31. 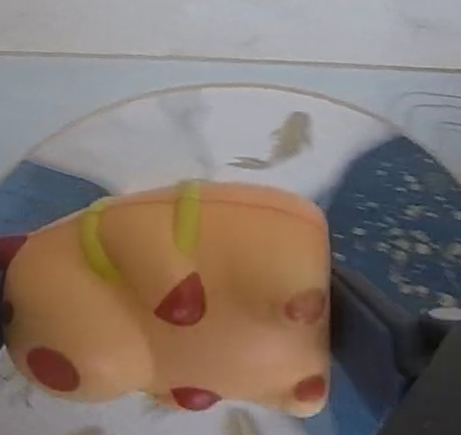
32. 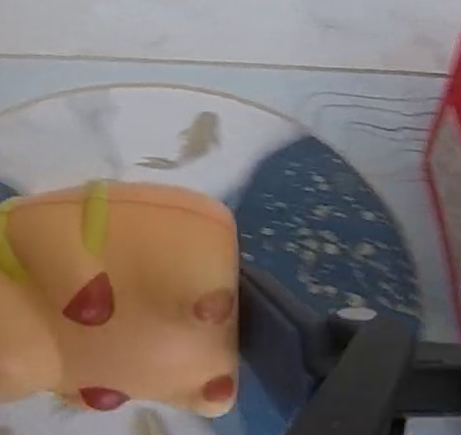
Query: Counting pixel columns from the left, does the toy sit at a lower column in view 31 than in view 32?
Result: no
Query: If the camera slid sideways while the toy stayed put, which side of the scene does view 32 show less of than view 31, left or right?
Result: left
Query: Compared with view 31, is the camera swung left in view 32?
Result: no
